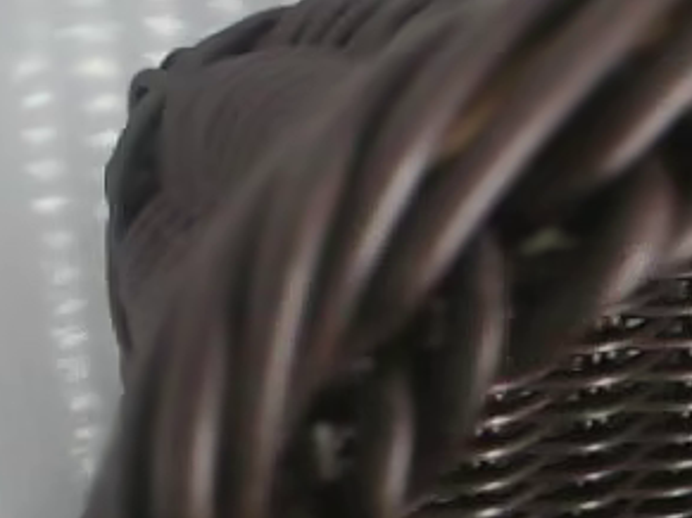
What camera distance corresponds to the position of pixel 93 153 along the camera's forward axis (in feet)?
0.676

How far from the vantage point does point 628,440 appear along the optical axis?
23.2 cm

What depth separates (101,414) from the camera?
0.219 m

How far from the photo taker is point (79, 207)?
207 mm

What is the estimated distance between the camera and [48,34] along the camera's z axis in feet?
0.650

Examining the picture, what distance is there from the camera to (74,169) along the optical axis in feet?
0.674

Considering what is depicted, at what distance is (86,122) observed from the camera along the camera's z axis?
0.670 ft

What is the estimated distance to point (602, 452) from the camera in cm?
23.1

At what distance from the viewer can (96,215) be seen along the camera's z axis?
8.23 inches
